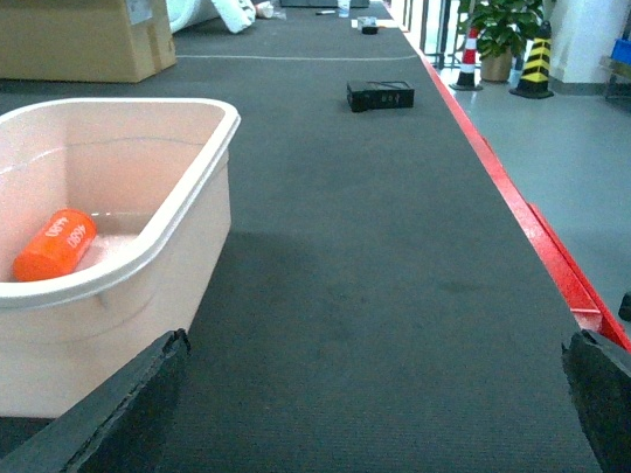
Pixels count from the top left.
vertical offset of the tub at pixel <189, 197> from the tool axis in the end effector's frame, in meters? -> down: 0.070 meters
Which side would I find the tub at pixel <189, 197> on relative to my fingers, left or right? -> left
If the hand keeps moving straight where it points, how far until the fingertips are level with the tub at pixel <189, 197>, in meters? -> roughly 0.221 meters
